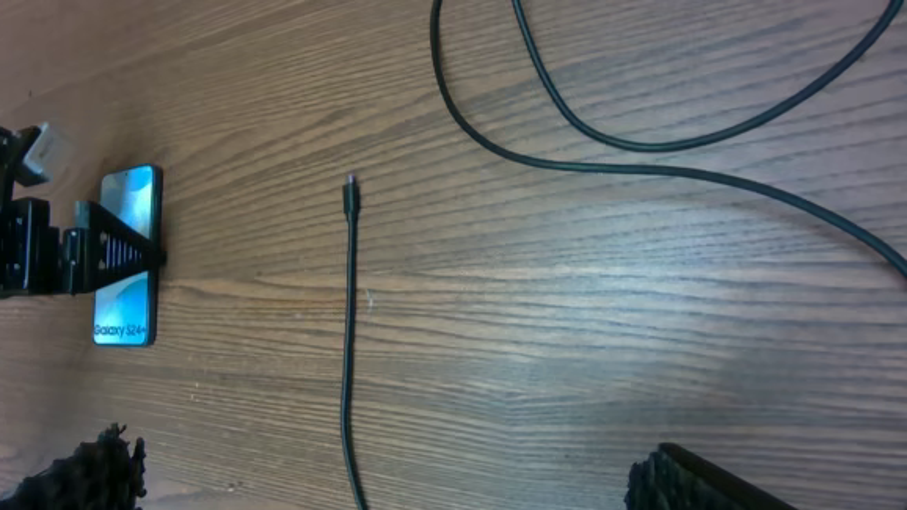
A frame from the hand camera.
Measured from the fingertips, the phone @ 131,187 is 44.4cm away.
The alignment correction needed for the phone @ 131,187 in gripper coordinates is 24.2cm left and 4.1cm down.
